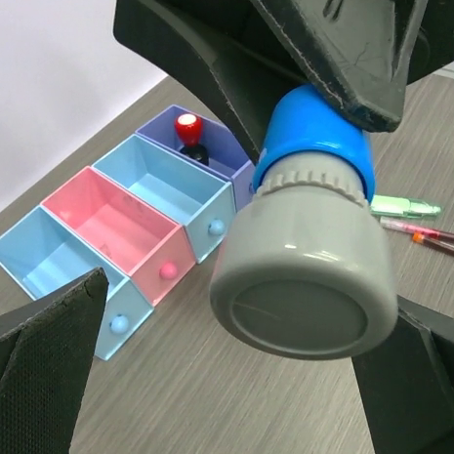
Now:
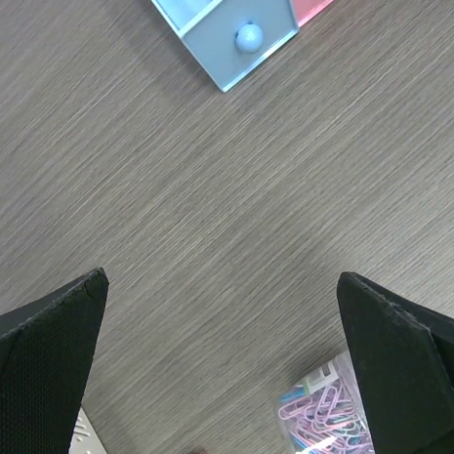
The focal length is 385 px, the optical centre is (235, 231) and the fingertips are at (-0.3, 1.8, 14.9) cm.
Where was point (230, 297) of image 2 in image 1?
out of view
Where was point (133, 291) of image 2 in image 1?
out of view
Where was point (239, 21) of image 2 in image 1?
[111, 317]
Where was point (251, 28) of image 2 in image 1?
[120, 319]
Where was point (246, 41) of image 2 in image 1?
[117, 327]
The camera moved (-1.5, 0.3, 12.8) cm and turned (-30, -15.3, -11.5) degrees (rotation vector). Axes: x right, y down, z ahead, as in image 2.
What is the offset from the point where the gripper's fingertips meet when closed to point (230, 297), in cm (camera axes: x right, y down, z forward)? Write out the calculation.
Same point in image 1: out of view, so can't triangulate
Depth ~ 27.3 cm
Right of the camera = (x - centre x) * depth / focal length = (230 - 235) * 27.3 / 385 = -0.4 cm
Down from the camera = (y - centre y) * depth / focal length = (297 - 231) * 27.3 / 385 = 4.7 cm
From the fingertips = (right, down, depth) - fingertips = (-0.4, 4.7, 27.3) - (-0.3, 1.8, 14.9) = (-0.1, 2.9, 12.4) cm
If I closed now, would that point be between the fingertips? no
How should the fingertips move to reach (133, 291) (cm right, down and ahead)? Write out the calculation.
Same point in image 1: out of view, so can't triangulate
Depth ~ 29.5 cm
Right of the camera = (x - centre x) * depth / focal length = (133 - 235) * 29.5 / 385 = -7.8 cm
Down from the camera = (y - centre y) * depth / focal length = (291 - 231) * 29.5 / 385 = 4.6 cm
From the fingertips = (right, down, depth) - fingertips = (-7.8, 4.6, 29.5) - (-0.3, 1.8, 14.9) = (-7.5, 2.8, 14.6) cm
If I closed now, would that point be between the fingertips? no
